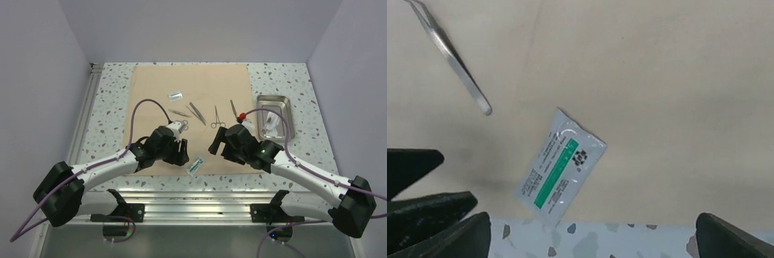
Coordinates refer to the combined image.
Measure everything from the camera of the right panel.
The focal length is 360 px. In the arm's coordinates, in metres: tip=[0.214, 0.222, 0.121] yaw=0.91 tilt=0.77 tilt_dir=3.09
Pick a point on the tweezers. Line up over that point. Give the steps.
Tweezers: at (448, 51)
Going straight down, the gripper lands at: (672, 169)
Offset right in the image ≈ -0.191 m
Offset up in the image ≈ 0.082 m
Image right, in the arm's axes = (cos(yaw), sin(yaw)) = (cos(0.91), sin(0.91)) = (0.614, 0.790)
Image up, in the arm's axes = (-sin(yaw), cos(yaw)) = (-0.790, 0.614)
Move = offset right × image right + offset up × image up = -0.191 × (0.614, 0.790) + 0.082 × (-0.790, 0.614) = (-0.182, -0.101) m
New position = tip + move = (0.214, 0.222) + (-0.182, -0.101) = (0.032, 0.121) m
Length of the move = √((-0.182)² + (-0.101)²) = 0.208 m
Already lined up (within 0.02 m)? 0.208 ≥ 0.02, so no
